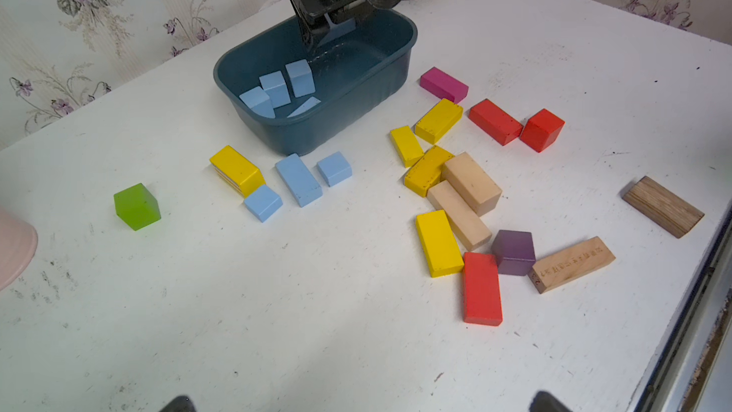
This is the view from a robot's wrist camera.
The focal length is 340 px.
<question>From the viewpoint of someone standing in front of the camera but facing away from the lens, on which side, left or right, does the blue cube near [274, 84] sit relative to the green cube near [138, 209]? Answer in JSON.</question>
<answer>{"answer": "right"}</answer>
<question>False or true: from the camera, it is false that the green cube near [138, 209] is left of the blue building block near [301, 182]? Answer in JSON.</question>
<answer>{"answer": "false"}</answer>
<question>Split the photo with one vertical cut so the blue building block near [301, 182] and the yellow brick near [444, 257] land in different parts: is the blue building block near [301, 182] in the left or right part? Answer in JSON.</question>
<answer>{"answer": "left"}</answer>
<question>In a mirrored, selfie-style preview of this shot, which way from the yellow brick near [444, 257] is the blue cube near [274, 84]: left or right? Answer in JSON.</question>
<answer>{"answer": "right"}</answer>
